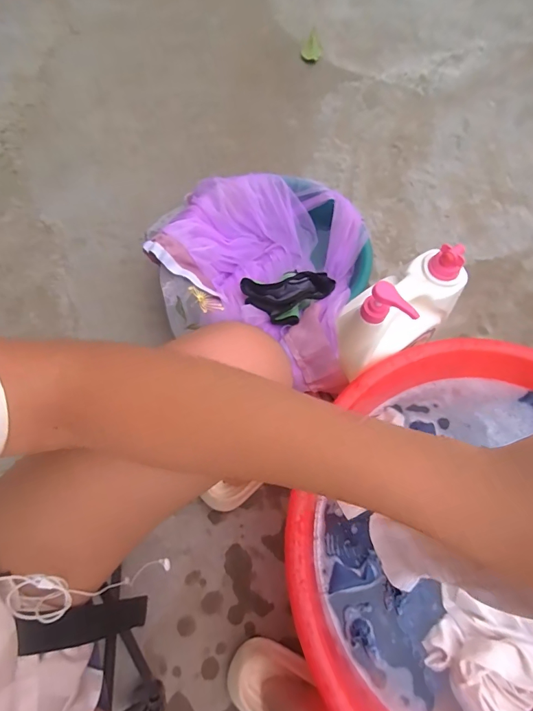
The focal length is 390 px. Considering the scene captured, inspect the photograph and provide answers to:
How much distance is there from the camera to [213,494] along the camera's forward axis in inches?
25.38

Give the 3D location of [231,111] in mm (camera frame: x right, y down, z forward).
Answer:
(-94, -662, 1059)

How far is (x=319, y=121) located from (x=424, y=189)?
33.7 centimetres

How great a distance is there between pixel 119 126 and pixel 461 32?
1133 millimetres

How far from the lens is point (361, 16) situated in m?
1.285

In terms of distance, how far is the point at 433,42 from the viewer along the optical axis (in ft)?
4.086

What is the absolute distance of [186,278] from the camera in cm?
68.3

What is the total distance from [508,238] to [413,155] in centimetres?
32.9

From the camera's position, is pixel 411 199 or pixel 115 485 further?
pixel 411 199

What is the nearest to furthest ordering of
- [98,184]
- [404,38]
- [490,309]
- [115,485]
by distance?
1. [115,485]
2. [490,309]
3. [98,184]
4. [404,38]

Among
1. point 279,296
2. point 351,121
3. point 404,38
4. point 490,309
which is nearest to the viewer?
point 279,296

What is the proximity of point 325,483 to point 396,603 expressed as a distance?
473 millimetres

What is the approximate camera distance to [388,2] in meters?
1.330

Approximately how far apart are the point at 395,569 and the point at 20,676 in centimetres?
31.4

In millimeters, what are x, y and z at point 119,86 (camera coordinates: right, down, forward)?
(-431, -785, 1140)

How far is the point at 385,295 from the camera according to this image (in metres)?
0.477

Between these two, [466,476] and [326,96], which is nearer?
[466,476]

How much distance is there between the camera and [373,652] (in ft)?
1.694

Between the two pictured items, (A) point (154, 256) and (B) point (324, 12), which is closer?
(A) point (154, 256)

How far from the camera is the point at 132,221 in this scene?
97.4 centimetres

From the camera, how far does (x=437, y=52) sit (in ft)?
4.019

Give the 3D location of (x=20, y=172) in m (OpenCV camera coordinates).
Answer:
(-0.622, -0.462, 0.986)

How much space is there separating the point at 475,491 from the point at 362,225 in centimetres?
68.3
